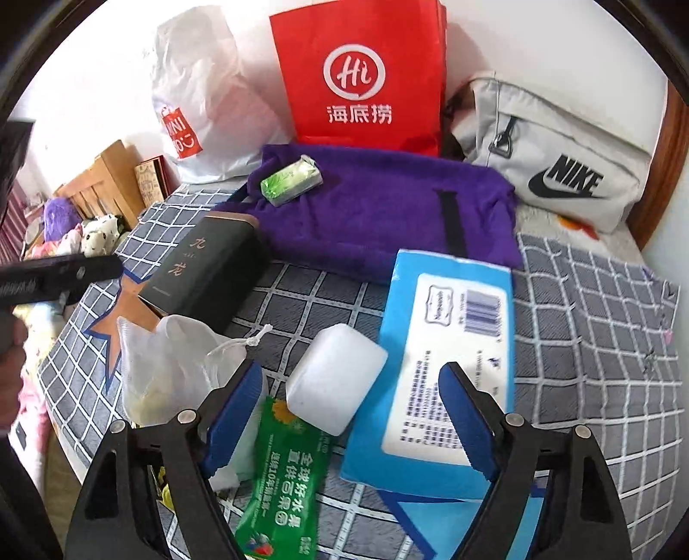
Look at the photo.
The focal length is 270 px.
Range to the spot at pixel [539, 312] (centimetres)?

21 cm

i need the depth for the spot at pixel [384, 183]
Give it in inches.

13 in

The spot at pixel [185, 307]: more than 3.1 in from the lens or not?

yep

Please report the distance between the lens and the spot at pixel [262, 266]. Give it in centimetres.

26 cm

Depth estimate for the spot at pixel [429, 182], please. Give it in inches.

13 in

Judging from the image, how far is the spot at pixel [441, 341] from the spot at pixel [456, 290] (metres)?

0.04 m

